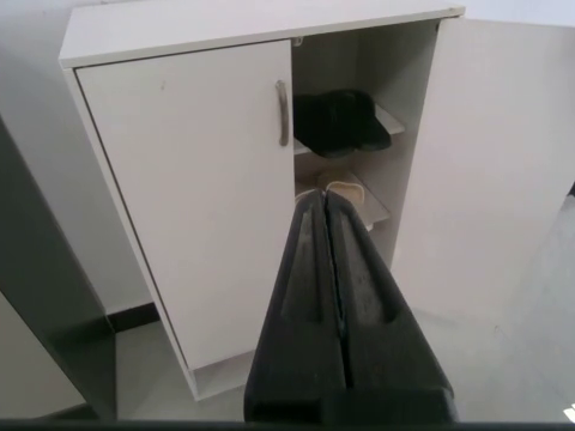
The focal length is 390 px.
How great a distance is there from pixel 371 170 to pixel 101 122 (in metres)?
0.61

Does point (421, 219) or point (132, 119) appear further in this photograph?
point (421, 219)

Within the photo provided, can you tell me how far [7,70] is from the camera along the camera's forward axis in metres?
0.70

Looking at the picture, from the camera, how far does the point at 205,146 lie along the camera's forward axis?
1.861 feet

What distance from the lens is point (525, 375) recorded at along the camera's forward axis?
3.240 feet

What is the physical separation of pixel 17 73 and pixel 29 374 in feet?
1.80

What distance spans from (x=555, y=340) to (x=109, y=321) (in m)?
1.24

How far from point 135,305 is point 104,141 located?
2.537 feet

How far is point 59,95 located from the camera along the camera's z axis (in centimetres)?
75.4

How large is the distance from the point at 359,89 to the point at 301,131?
0.751 feet

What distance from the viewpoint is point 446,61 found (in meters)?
0.65

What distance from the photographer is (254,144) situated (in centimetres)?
59.7

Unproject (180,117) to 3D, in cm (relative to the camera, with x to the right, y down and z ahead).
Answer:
(-14.4, -13.1, 52.9)

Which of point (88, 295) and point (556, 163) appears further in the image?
point (88, 295)

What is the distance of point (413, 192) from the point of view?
817 mm

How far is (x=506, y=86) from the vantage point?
2.008 feet

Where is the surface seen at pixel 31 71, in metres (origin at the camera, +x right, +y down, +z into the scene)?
(-0.466, -0.263, 0.716)

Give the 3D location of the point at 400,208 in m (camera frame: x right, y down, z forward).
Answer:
(0.254, -0.015, 0.874)

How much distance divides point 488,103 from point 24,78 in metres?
0.82

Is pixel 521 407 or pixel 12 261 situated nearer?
pixel 12 261

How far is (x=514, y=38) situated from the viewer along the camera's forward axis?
1.877 ft
